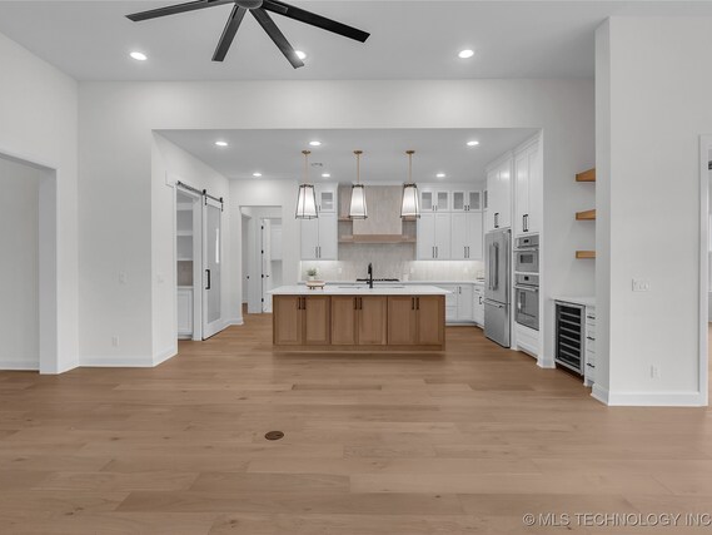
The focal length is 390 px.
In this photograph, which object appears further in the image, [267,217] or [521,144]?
[267,217]

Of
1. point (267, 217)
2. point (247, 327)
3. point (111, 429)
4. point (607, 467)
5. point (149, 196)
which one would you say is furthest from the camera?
point (267, 217)

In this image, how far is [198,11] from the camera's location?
10.9ft

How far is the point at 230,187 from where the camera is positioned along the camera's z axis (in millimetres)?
7830

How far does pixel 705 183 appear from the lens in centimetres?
340

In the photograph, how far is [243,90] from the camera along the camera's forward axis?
4.59m

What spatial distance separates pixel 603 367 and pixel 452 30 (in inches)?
133

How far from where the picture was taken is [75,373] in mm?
4346

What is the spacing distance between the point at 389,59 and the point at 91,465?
432 cm

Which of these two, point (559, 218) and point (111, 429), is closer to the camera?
point (111, 429)

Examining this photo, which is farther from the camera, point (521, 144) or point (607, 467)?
point (521, 144)

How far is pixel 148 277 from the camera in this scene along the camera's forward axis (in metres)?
4.62

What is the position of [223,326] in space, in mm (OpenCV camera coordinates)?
(-2557, 1131, 7447)

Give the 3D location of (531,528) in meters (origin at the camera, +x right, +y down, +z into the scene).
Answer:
(0.83, 1.24, 1.85)

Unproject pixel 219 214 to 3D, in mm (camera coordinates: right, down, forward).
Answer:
(-2543, -979, 7201)

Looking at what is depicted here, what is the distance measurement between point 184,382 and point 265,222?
656cm

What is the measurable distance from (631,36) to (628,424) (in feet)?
10.9

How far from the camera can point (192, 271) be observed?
6.47 meters

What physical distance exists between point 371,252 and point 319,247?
1162 mm

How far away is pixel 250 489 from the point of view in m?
2.15

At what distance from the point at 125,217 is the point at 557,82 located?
537 centimetres

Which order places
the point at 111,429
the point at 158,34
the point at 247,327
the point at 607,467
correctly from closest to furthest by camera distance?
the point at 607,467 < the point at 111,429 < the point at 158,34 < the point at 247,327

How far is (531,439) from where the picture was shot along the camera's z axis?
2.77m
